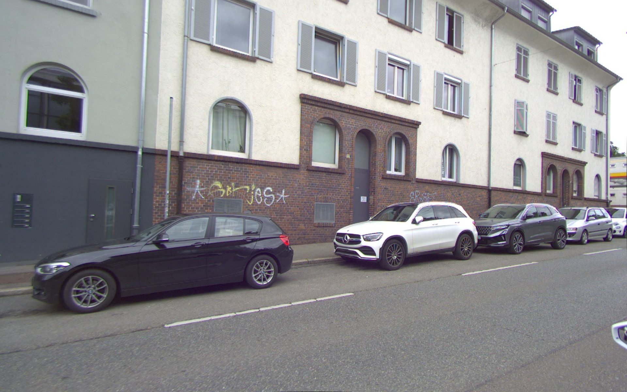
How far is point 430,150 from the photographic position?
14.8m

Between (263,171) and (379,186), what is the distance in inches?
199

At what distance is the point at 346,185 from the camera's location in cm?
1225

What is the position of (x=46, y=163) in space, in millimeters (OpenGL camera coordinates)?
(-6427, 804, -7677)

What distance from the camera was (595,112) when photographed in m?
24.0

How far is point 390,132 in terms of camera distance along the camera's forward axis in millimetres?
13791

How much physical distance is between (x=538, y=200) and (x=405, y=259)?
1553 centimetres

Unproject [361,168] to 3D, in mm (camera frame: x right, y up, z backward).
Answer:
(1868, 1184, -13038)

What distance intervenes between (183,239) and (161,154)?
10.8 ft

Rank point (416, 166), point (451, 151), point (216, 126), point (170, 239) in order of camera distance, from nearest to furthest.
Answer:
point (170, 239)
point (216, 126)
point (416, 166)
point (451, 151)

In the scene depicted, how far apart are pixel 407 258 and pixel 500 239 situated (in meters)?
3.44

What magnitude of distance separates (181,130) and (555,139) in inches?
895

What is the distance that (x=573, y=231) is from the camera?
13.0m

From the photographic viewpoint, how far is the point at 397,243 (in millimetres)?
7943

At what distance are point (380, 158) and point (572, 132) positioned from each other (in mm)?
18426

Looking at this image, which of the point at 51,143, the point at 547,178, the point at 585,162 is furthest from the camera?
the point at 585,162

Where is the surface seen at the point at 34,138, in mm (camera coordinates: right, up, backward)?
(-6620, 1338, -7557)

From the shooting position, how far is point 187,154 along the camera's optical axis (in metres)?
9.30

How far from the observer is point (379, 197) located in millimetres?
13111

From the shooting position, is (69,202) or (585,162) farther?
(585,162)

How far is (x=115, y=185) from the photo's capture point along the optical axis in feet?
27.6

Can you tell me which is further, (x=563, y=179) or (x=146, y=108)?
(x=563, y=179)

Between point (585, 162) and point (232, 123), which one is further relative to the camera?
point (585, 162)
